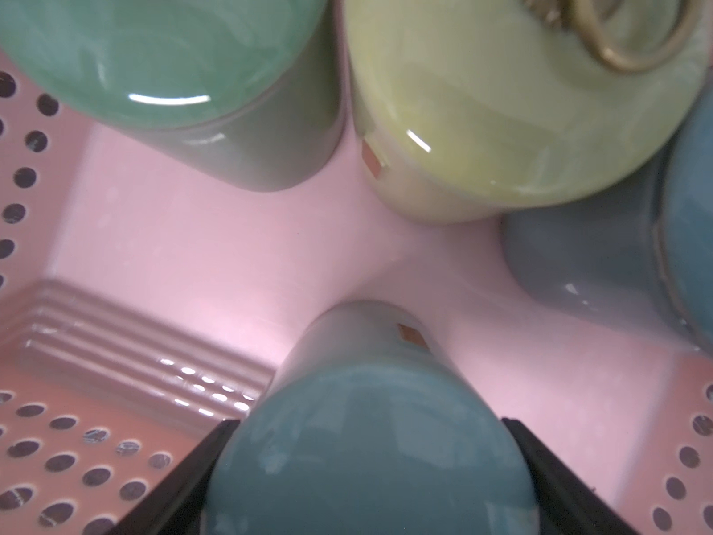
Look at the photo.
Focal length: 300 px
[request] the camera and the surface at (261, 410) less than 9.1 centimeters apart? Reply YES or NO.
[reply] YES.
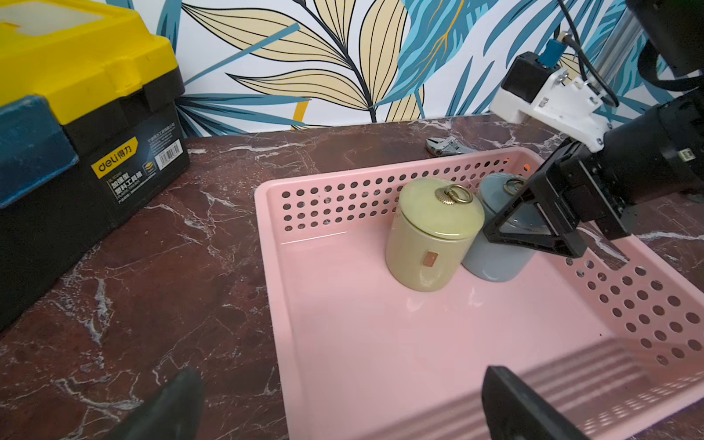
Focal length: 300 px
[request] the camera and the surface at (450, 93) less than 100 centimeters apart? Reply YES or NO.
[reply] YES.
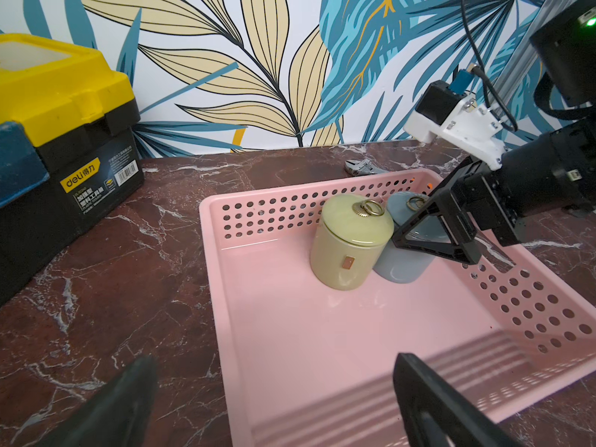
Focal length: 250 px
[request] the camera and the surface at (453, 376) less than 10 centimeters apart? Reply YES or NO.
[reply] NO.
